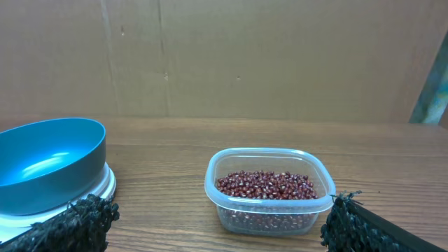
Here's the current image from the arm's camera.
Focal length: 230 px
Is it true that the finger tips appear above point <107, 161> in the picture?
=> no
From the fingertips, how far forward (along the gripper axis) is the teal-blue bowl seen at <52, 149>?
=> 24.7 cm
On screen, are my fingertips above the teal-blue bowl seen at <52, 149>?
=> no
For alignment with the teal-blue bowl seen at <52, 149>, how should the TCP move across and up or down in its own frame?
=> left 28.2 cm, down 12.0 cm
